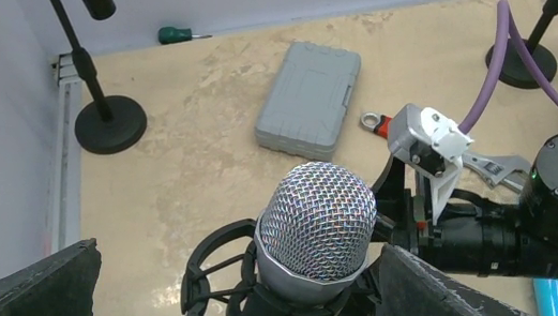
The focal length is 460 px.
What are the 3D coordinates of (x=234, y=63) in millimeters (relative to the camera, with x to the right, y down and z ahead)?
(-77, -161, 793)

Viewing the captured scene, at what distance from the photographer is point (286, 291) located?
7.45 inches

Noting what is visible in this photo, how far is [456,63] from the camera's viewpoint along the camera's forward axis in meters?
0.788

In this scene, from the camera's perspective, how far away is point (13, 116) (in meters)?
0.636

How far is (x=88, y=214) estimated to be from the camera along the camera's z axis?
620 millimetres

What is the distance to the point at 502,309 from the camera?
0.304 ft

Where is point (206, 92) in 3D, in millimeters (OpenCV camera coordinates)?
(-119, -106, 752)

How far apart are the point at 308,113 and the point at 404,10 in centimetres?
35.5

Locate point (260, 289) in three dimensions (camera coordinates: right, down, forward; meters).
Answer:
(-0.008, 0.058, 0.201)

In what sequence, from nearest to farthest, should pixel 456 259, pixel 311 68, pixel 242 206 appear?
1. pixel 456 259
2. pixel 242 206
3. pixel 311 68

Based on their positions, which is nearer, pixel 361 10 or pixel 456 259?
pixel 456 259

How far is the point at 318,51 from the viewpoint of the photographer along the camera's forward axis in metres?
0.736

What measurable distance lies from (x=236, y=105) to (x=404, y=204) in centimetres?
43.4

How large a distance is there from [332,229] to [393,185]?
0.200 m

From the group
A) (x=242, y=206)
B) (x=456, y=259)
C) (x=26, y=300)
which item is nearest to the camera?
(x=26, y=300)

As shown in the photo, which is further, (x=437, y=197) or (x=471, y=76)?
(x=471, y=76)

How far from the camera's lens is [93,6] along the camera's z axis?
57.8cm

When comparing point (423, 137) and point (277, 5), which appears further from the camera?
point (277, 5)

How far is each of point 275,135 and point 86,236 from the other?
0.951ft

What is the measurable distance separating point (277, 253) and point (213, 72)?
636 millimetres

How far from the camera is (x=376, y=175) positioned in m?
0.658

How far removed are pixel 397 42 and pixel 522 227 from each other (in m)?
0.559

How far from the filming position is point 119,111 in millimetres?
707
